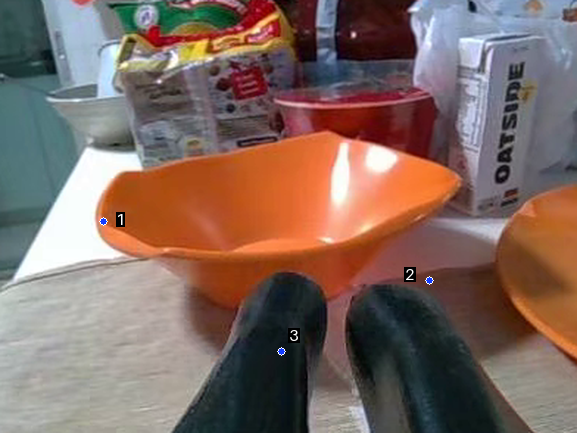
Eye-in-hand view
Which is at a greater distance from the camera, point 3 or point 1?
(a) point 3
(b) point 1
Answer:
(b)
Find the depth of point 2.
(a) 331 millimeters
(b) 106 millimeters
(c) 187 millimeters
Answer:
(a)
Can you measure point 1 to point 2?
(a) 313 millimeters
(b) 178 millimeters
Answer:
(b)
